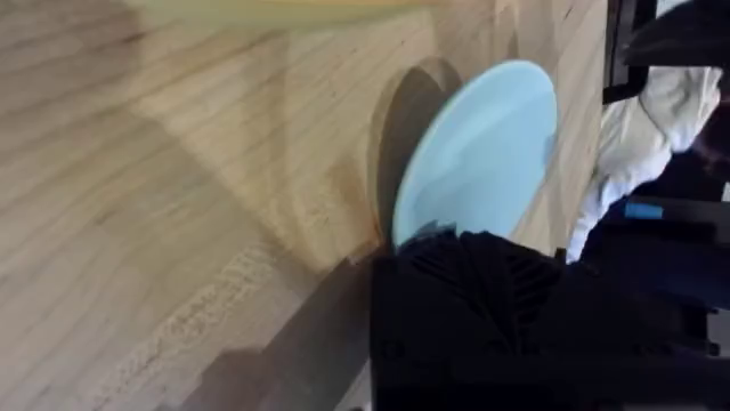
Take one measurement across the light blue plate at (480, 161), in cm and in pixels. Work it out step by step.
True size ≈ 7.8 cm
Opposite edges: (449, 225), (530, 62)
Size in the image = √((530 − 449)² + (225 − 62)²) = 182 px
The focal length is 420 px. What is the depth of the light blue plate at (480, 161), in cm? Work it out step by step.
Distance from the camera = focal length × true size ÷ size in the image = 420 × 7.8 ÷ 182 = 18.0 cm
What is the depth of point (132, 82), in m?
0.086
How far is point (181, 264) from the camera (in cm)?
10.0
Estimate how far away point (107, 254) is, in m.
0.086
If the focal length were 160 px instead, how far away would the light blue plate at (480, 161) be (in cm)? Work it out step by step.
Distance from the camera = focal length × true size ÷ size in the image = 160 × 7.8 ÷ 182 = 6.9 cm
